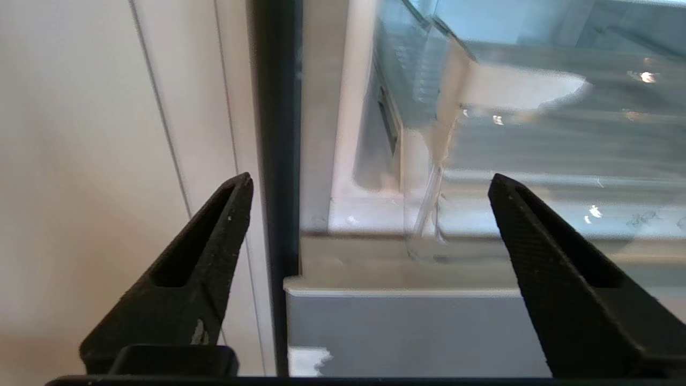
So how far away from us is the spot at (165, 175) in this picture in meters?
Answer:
Around 0.314 metres
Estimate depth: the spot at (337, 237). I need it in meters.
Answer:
Around 0.325 metres
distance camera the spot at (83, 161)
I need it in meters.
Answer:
Around 0.301 metres
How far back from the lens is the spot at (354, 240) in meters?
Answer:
Around 0.326 metres
